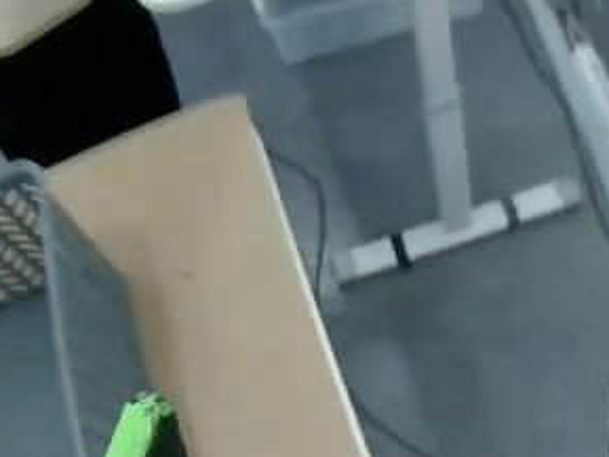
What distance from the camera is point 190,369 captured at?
50.6 cm

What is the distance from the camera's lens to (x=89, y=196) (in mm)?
606

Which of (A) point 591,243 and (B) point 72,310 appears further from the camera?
(A) point 591,243

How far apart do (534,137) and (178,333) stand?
48.04 inches

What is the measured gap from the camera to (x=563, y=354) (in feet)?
4.274

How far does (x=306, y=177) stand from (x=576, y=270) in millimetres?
594

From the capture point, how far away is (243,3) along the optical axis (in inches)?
77.95

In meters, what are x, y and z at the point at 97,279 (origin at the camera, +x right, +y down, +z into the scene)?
(-0.136, 0.033, 0.490)

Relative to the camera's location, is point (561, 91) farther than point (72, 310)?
Yes

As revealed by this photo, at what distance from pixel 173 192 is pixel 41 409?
0.192 meters

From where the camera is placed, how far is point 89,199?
1.983 feet

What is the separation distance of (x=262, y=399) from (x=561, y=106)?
1.311 metres

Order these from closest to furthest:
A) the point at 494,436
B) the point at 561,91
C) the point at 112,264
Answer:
the point at 112,264
the point at 494,436
the point at 561,91

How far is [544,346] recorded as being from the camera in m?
1.320

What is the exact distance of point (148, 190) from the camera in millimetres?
596

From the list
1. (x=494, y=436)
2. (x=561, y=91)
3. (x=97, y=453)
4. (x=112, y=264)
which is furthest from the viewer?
(x=561, y=91)

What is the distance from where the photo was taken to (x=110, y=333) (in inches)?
18.69

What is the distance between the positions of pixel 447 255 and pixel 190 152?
0.933 metres

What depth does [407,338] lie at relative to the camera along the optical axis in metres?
1.384

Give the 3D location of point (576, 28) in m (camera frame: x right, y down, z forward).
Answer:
(0.623, -0.471, 1.659)

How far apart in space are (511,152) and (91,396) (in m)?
1.307

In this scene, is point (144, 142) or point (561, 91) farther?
point (561, 91)

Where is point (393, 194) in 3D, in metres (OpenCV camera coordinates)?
(0.180, -0.069, 1.555)
